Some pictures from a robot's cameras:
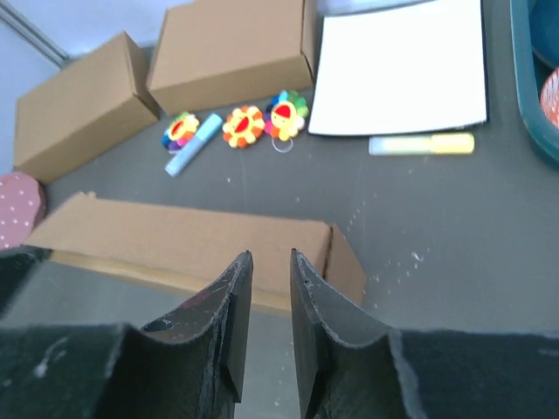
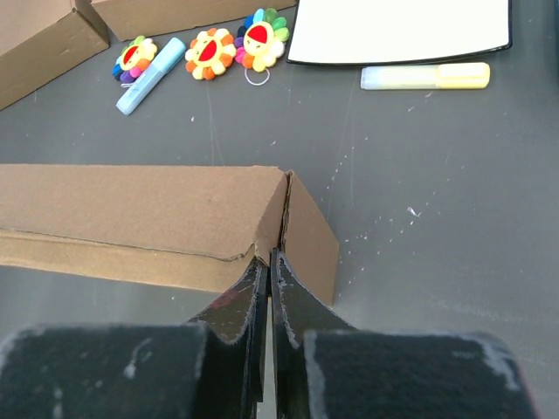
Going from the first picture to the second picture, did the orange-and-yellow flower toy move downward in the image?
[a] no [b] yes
[a]

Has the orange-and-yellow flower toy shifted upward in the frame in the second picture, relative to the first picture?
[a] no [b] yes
[b]

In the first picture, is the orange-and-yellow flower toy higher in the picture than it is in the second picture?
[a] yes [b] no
[b]

